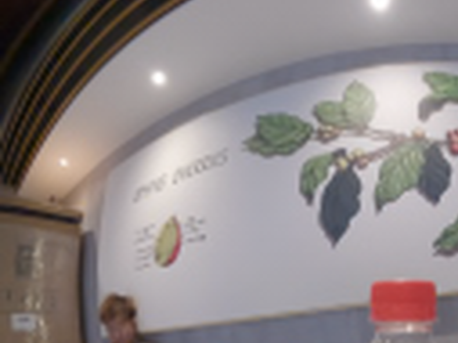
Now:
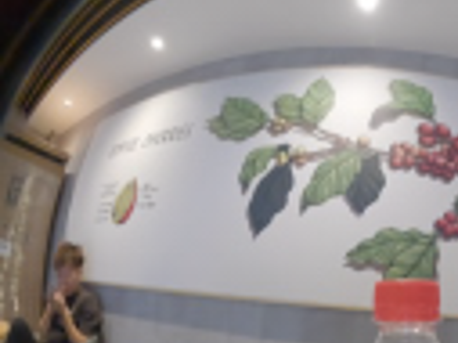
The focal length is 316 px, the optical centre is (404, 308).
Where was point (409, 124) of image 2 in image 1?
[455, 111]
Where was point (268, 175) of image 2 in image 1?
[332, 181]
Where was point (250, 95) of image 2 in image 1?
[284, 109]
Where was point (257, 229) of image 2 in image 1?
[335, 236]
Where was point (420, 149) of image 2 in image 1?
out of view
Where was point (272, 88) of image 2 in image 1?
[305, 99]
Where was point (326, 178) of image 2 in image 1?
[393, 174]
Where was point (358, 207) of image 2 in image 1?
[434, 196]
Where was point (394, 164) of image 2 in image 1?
[455, 150]
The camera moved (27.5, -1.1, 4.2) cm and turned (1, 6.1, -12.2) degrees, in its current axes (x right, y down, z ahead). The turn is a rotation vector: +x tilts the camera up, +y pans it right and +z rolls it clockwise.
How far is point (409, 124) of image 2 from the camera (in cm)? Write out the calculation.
Same point in image 1: (455, 111)
Lens distortion: too large to triangulate
Depth: about 128.9 cm
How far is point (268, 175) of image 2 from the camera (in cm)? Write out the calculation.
Same point in image 1: (332, 181)
Lens distortion: too large to triangulate
Depth: about 122.3 cm
